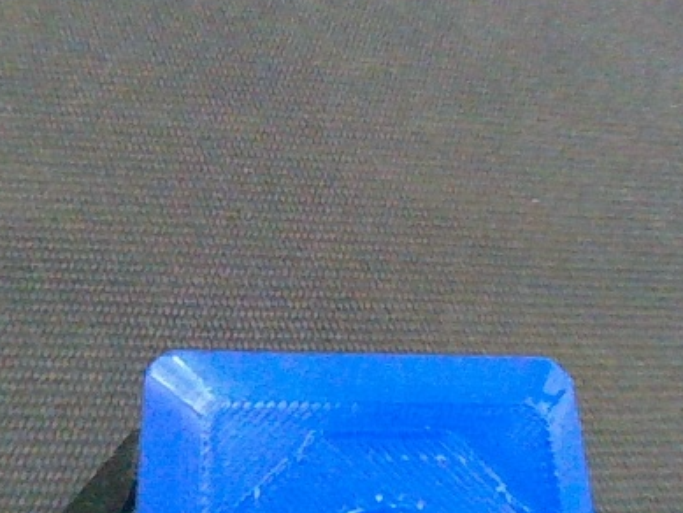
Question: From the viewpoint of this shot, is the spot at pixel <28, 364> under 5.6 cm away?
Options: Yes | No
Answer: No

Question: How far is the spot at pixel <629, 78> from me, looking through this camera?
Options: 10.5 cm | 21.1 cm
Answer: 21.1 cm

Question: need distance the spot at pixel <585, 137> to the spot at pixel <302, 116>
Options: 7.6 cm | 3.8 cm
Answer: 7.6 cm

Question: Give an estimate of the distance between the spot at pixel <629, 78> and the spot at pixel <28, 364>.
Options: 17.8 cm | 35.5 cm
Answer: 17.8 cm

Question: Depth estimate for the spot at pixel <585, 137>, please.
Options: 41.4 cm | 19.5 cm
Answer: 19.5 cm

